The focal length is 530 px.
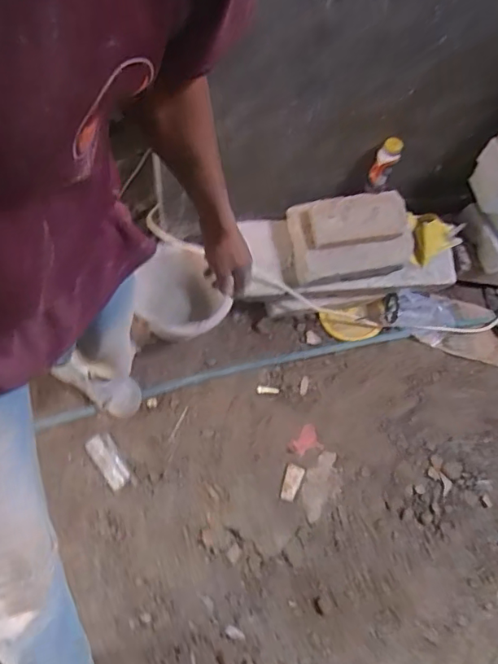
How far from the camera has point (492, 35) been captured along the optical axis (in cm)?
115.2

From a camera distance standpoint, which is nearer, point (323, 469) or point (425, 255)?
point (323, 469)

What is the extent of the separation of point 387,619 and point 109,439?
0.768m

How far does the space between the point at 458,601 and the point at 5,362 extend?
3.925ft

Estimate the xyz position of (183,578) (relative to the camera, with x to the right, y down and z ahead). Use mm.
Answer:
(-146, 549, 1179)

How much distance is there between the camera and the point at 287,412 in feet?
4.607

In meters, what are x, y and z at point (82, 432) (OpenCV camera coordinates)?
(-0.412, 0.249, 1.314)

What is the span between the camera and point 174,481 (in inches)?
50.18

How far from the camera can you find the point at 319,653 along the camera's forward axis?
114.2cm

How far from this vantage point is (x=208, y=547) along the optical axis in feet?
3.960

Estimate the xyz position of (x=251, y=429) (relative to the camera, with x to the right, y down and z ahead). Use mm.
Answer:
(7, 251, 1372)

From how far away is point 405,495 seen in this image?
132.9cm

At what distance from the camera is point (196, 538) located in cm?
121.4

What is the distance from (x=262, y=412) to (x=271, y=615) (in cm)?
47.1

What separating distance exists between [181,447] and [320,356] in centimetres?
47.2

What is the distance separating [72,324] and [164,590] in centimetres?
87.1

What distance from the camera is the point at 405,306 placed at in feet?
5.034

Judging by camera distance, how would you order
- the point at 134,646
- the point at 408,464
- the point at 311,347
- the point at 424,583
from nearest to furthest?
the point at 134,646 < the point at 424,583 < the point at 408,464 < the point at 311,347

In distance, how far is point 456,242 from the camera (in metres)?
1.575

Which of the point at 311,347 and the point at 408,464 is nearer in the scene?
the point at 408,464

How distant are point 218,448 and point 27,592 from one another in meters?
0.668

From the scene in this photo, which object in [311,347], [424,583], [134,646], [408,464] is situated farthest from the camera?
[311,347]

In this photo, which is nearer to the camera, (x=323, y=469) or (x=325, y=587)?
(x=325, y=587)
